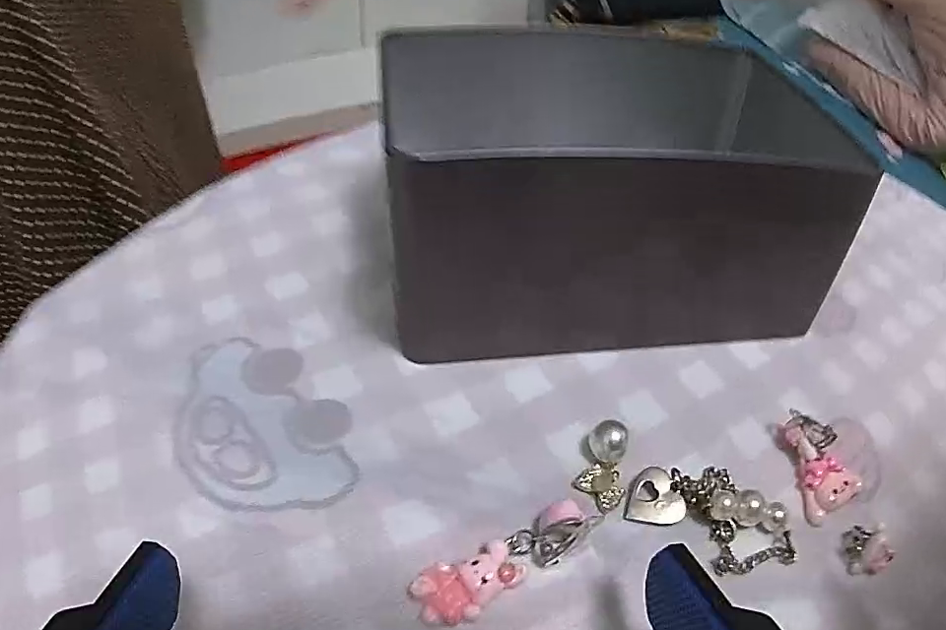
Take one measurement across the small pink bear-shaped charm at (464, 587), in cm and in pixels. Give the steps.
Real span: about 2.5 cm
Edges: (420, 606), (522, 564)
Span in pixels = sqrt((522 - 420)^2 + (606 - 564)^2) = 110 px
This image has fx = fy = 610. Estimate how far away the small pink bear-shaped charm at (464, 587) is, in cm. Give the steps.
Depth = focal length * real span / span in pixels = 610 * 2.5 / 110 = 13.9 cm
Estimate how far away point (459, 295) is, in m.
0.156
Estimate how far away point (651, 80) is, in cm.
19.5
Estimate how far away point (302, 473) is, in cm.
15.4
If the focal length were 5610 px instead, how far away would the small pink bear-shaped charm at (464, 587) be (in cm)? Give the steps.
Depth = focal length * real span / span in pixels = 5610 * 2.5 / 110 = 127.5 cm
